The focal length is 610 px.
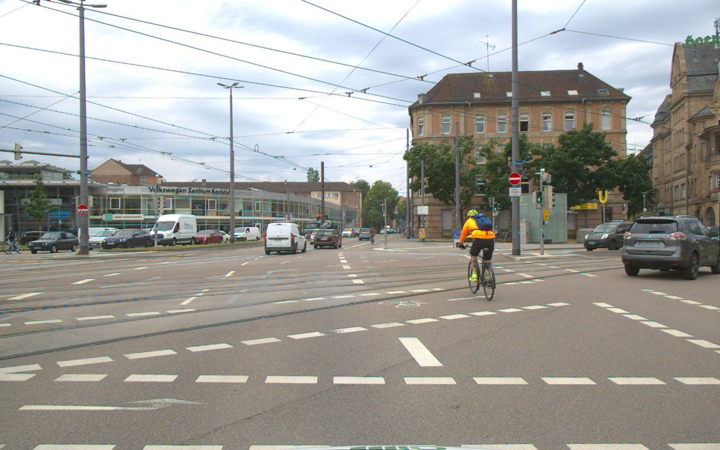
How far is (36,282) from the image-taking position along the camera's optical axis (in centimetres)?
1698

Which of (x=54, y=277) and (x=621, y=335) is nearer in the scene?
(x=621, y=335)

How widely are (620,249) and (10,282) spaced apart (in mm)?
16976

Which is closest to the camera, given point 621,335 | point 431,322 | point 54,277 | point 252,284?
point 621,335

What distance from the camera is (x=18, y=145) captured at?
34.8m

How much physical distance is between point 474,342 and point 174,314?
4.99 m

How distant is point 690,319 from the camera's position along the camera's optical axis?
980 centimetres

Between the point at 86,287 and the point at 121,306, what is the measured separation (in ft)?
16.1

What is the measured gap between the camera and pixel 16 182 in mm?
75706

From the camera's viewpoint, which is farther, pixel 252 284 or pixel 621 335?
pixel 252 284

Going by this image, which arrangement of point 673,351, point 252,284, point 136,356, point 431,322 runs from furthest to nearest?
point 252,284
point 431,322
point 673,351
point 136,356

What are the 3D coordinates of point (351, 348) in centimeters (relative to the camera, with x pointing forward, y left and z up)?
(729, 18, -145)

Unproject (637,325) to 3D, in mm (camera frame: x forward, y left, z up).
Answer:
(9220, -4131, -1506)

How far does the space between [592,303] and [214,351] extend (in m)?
7.51

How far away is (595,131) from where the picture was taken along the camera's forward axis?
70.6 metres

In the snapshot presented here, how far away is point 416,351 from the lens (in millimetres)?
7158

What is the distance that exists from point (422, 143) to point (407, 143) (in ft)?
31.7

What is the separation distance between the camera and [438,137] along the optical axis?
237 feet

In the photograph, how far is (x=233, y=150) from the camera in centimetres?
5679

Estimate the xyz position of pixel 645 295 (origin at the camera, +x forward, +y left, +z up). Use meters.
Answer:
(12.80, -5.92, -1.49)

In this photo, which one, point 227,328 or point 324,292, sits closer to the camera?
point 227,328

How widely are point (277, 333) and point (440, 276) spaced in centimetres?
954

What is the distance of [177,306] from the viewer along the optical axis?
10.8 m
